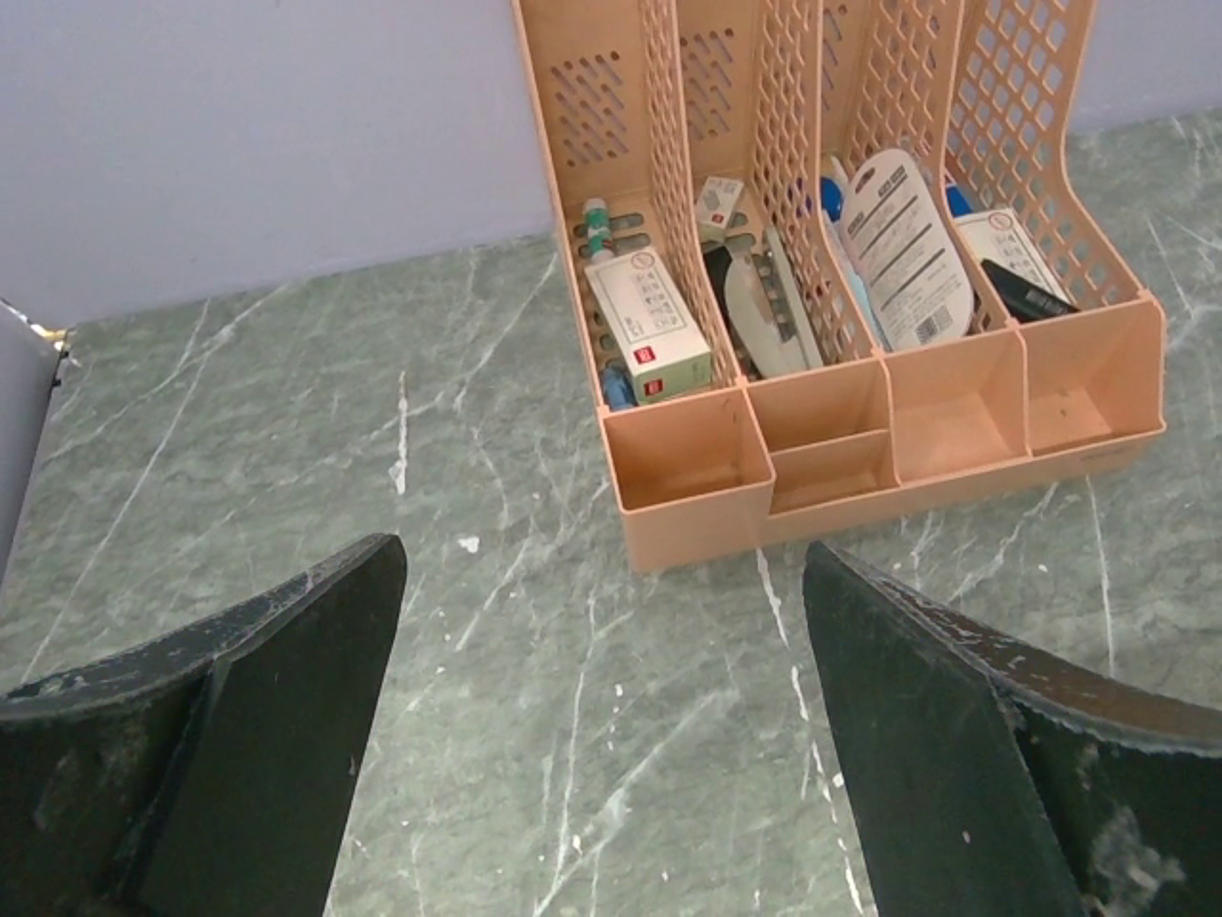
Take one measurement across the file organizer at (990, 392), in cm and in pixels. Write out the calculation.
Physical span ≈ 33.5 cm
Opposite edges: (571, 289), (1067, 181)
Span in pixels = √((1067 − 571)² + (289 − 181)²) = 508 px
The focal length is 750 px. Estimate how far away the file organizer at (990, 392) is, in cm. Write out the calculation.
Depth = focal length × physical span ÷ span in pixels = 750 × 33.5 ÷ 508 = 49.5 cm
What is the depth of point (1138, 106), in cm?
61.2
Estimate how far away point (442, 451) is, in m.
0.52
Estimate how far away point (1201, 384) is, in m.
0.49
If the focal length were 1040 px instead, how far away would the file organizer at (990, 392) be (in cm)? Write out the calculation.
Depth = focal length × physical span ÷ span in pixels = 1040 × 33.5 ÷ 508 = 68.6 cm
